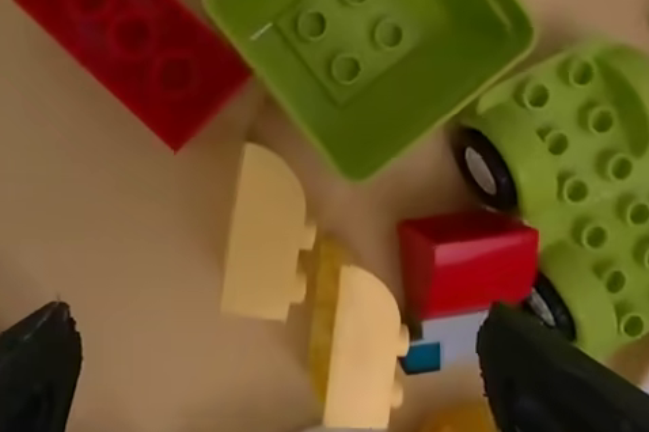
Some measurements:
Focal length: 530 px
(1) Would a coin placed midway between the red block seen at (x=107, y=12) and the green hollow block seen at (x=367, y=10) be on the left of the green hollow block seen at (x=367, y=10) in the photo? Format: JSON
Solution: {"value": "yes"}
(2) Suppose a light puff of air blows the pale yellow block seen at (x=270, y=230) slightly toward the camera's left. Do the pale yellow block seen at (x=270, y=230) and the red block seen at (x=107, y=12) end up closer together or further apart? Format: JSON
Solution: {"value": "closer together"}
